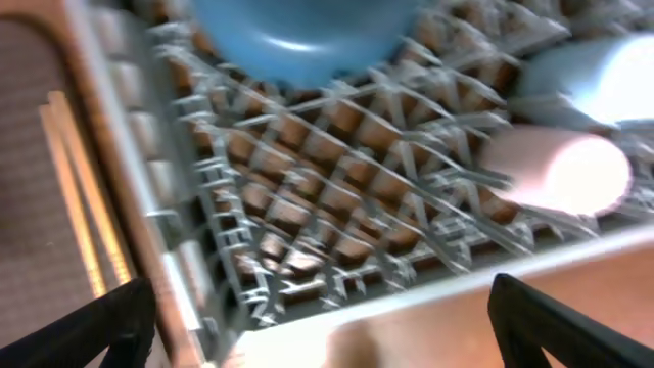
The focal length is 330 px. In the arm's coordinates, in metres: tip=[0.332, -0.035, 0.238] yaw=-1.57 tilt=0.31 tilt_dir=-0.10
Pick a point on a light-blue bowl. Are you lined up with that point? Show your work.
Light-blue bowl: at (603, 82)
Spot straight below the gripper: (317, 189)
Offset right in the image: about 0.198 m
Offset up in the image: about 0.091 m
Image right, in the arm's axes = (cos(yaw), sin(yaw)) = (cos(-1.57), sin(-1.57)) = (0.001, -1.000)
Image up, in the arm's axes = (-sin(yaw), cos(yaw)) = (1.000, 0.001)
Move = offset right * image right + offset up * image up = 0.198 * (0.001, -1.000) + 0.091 * (1.000, 0.001) = (0.091, -0.198) m
New position = tip + move = (0.332, -0.035) + (0.091, -0.198) = (0.423, -0.233) m
Length of the move = sqrt(0.091^2 + (-0.198)^2) = 0.218 m
Lined up (within 0.02 m)? 0.218 >= 0.02, so no
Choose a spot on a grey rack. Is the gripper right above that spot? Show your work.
Grey rack: at (336, 203)
Spot straight below the gripper: (317, 189)
Offset right in the image: about 0.020 m
Offset up in the image: about -0.015 m
Image right, in the arm's axes = (cos(yaw), sin(yaw)) = (cos(-1.57), sin(-1.57)) = (0.001, -1.000)
Image up, in the arm's axes = (-sin(yaw), cos(yaw)) = (1.000, 0.001)
Move = offset right * image right + offset up * image up = 0.020 * (0.001, -1.000) + (-0.015) * (1.000, 0.001) = (-0.015, -0.020) m
New position = tip + move = (0.332, -0.035) + (-0.015, -0.020) = (0.317, -0.055) m
Length of the move = sqrt((-0.015)^2 + (-0.020)^2) = 0.025 m
Lined up (within 0.02 m)? 0.025 >= 0.02, so no
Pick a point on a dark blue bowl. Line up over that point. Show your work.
Dark blue bowl: at (296, 31)
Spot straight below the gripper: (317, 189)
Offset right in the image: about -0.016 m
Offset up in the image: about 0.124 m
Image right, in the arm's axes = (cos(yaw), sin(yaw)) = (cos(-1.57), sin(-1.57)) = (0.001, -1.000)
Image up, in the arm's axes = (-sin(yaw), cos(yaw)) = (1.000, 0.001)
Move = offset right * image right + offset up * image up = -0.016 * (0.001, -1.000) + 0.124 * (1.000, 0.001) = (0.124, 0.016) m
New position = tip + move = (0.332, -0.035) + (0.124, 0.016) = (0.456, -0.019) m
Length of the move = sqrt(0.124^2 + 0.016^2) = 0.125 m
Already lined up (within 0.02 m)? 0.125 >= 0.02, so no
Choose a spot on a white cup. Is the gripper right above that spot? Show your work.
White cup: at (562, 168)
Spot straight below the gripper: (317, 189)
Offset right in the image: about 0.174 m
Offset up in the image: about 0.031 m
Image right, in the arm's axes = (cos(yaw), sin(yaw)) = (cos(-1.57), sin(-1.57)) = (0.001, -1.000)
Image up, in the arm's axes = (-sin(yaw), cos(yaw)) = (1.000, 0.001)
Move = offset right * image right + offset up * image up = 0.174 * (0.001, -1.000) + 0.031 * (1.000, 0.001) = (0.031, -0.174) m
New position = tip + move = (0.332, -0.035) + (0.031, -0.174) = (0.363, -0.209) m
Length of the move = sqrt(0.031^2 + (-0.174)^2) = 0.177 m
Lined up (within 0.02 m)? 0.177 >= 0.02, so no
